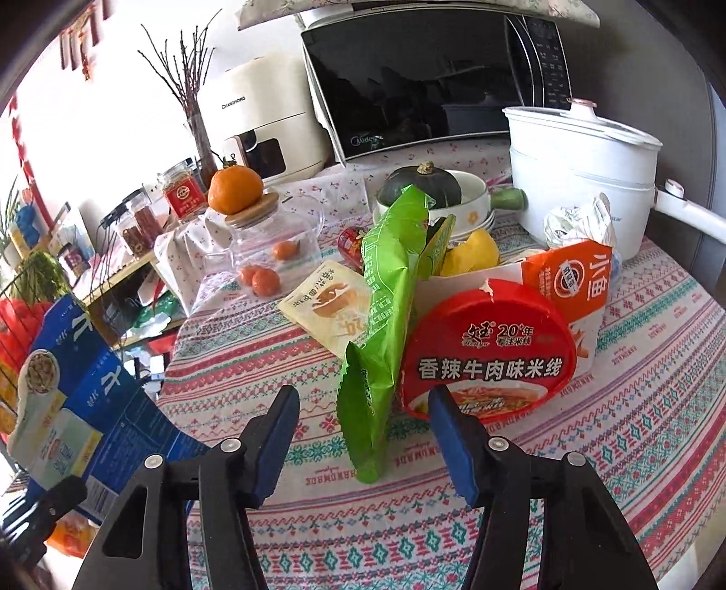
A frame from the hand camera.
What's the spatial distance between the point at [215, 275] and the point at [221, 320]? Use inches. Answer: ~6.5 in
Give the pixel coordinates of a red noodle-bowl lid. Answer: [489, 349]
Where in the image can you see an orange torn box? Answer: [566, 281]
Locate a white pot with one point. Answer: [581, 172]
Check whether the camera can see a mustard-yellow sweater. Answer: No
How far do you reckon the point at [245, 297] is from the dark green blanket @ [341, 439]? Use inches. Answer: No dark green blanket in view
